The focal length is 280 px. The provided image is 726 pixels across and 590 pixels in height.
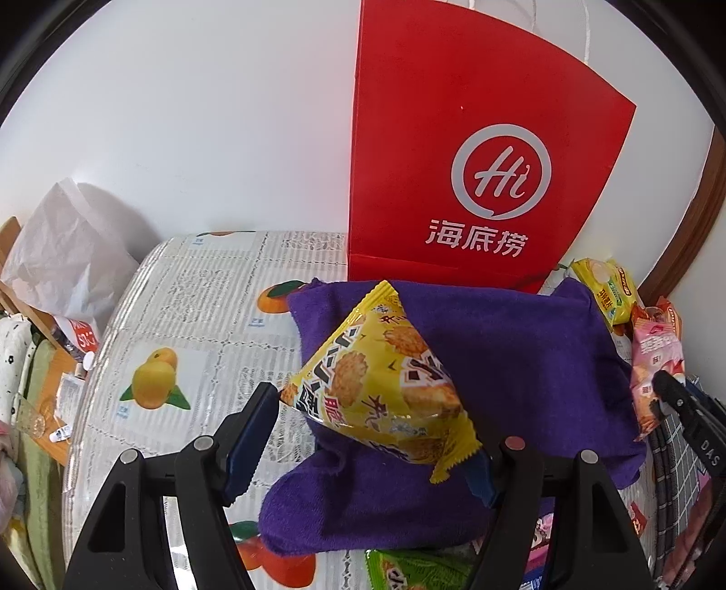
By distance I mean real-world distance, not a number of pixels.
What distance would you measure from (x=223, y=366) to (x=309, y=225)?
0.212 metres

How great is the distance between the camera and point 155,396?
0.648 feet

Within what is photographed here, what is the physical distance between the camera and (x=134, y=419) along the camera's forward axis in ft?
0.591

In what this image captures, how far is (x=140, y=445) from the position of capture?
16.8 cm

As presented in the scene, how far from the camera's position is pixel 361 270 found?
10.35 inches

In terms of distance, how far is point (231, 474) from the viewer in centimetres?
6.2

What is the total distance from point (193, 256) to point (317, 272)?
0.554 feet

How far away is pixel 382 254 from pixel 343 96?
0.572 feet

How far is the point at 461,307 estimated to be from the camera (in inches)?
10.20

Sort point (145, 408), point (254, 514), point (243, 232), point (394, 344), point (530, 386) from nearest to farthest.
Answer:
1. point (394, 344)
2. point (254, 514)
3. point (145, 408)
4. point (530, 386)
5. point (243, 232)

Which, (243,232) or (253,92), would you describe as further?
(243,232)

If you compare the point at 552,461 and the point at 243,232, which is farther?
the point at 243,232

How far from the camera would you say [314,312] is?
22.9cm

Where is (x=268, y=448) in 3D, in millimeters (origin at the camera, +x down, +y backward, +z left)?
(102, -188, 69)

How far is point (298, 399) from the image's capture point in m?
0.107

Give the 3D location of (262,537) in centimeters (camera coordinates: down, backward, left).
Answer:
(15.1, -13.7, 6.5)

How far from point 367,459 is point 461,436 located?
13.7cm
